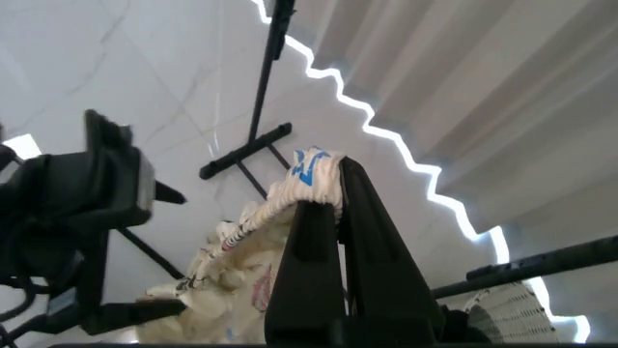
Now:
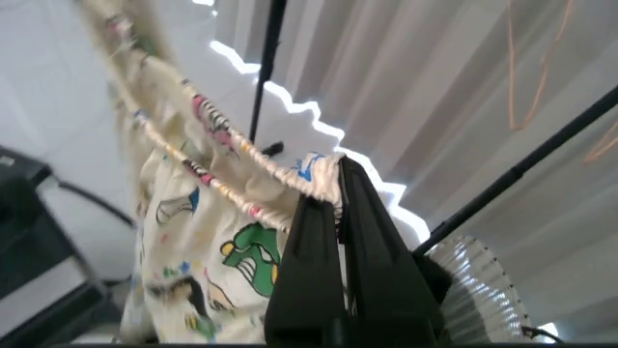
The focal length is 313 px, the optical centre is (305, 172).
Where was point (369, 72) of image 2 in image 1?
[413, 42]
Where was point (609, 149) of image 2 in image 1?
out of view
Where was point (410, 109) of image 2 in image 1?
[462, 95]
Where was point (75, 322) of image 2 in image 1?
out of view
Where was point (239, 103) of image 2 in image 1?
[250, 65]
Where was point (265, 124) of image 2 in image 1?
[278, 92]
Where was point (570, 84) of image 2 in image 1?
out of view
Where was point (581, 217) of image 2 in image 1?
out of view
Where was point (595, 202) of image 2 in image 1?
out of view
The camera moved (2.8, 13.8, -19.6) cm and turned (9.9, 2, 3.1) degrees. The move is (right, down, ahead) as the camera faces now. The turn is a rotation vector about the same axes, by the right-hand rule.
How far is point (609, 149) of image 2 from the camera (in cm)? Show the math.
Match in image 1: out of view, so can't triangulate
Estimated depth ~ 78.1 cm
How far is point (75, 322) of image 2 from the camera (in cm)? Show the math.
Match in image 1: out of view, so can't triangulate
Estimated depth ~ 46.1 cm
